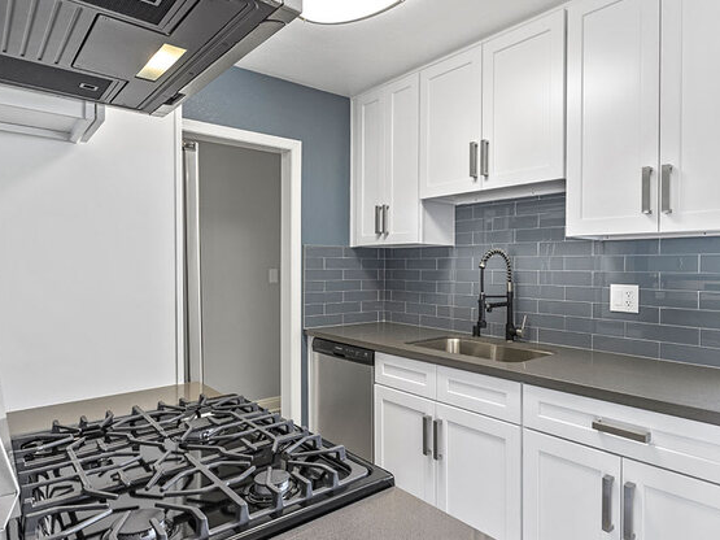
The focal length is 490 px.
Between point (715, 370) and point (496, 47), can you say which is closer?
point (715, 370)

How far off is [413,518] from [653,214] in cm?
149

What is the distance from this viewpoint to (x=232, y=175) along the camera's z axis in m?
4.31

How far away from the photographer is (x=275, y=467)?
964 mm

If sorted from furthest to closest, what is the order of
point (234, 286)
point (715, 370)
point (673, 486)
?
point (234, 286) > point (715, 370) > point (673, 486)

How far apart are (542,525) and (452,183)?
5.22 ft

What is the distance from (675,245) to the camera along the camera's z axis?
76.1 inches

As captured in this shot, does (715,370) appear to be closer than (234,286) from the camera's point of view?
Yes

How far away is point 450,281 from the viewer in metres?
2.94

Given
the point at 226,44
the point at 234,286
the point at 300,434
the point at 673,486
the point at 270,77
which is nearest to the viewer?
the point at 226,44

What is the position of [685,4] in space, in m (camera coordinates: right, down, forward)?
(1.14, -0.93, 1.66)

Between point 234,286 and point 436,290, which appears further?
point 234,286

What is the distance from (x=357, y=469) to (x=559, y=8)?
2.04m

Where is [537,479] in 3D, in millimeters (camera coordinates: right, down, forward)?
(658, 775, 1782)

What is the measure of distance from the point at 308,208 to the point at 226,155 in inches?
61.8

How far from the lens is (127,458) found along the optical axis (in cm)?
103

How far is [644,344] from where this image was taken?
6.70 feet

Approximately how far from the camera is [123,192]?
5.77ft

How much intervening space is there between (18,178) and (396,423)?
183cm

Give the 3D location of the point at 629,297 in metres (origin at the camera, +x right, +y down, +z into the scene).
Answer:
(1.17, 0.12, 2.08)

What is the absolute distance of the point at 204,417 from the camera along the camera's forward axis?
4.16 feet

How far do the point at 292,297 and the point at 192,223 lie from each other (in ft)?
2.53

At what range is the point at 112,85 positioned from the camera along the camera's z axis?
109 cm
